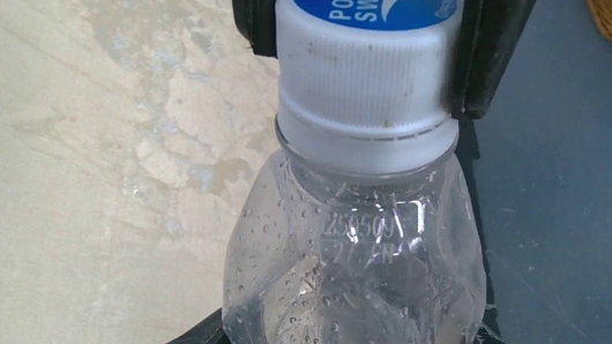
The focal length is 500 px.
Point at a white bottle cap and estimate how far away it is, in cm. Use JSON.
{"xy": [367, 16], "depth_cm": 6.7}
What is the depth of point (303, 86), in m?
0.071
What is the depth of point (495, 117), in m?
0.517
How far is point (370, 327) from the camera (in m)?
0.093
